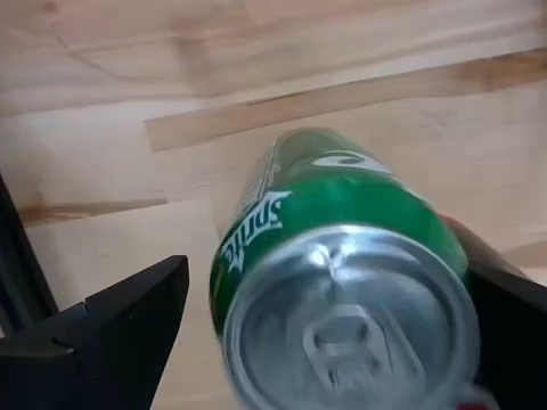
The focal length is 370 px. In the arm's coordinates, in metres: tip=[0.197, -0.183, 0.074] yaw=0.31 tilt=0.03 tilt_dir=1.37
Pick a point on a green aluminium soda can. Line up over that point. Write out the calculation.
Green aluminium soda can: at (345, 285)
Spot straight below the gripper: (319, 272)
Offset right in the picture ≈ 0.002 m
Offset up in the picture ≈ 0.015 m (measured parallel to the ground, though from here the point appears below the landing spot)
Picture right, in the arm's axes = (cos(yaw), sin(yaw)) = (cos(0.31), sin(0.31)) = (0.952, 0.305)
Picture up, in the arm's axes = (-sin(yaw), cos(yaw)) = (-0.305, 0.952)
Move = offset right · picture right + offset up · picture up = 0.002 · (0.952, 0.305) + 0.015 · (-0.305, 0.952) = (-0.003, 0.015) m
Goal = tip + move = (0.197, -0.183) + (-0.003, 0.015) = (0.194, -0.168) m
Distance to move = √((-0.003)² + 0.015²) = 0.015 m
Lined up already (within 0.02 m)? 0.015 < 0.02, so yes
